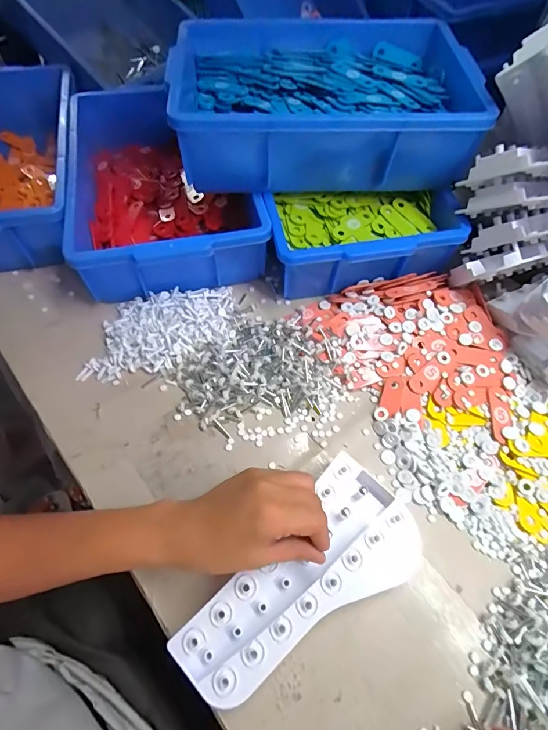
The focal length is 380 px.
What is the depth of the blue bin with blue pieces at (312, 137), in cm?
50.5
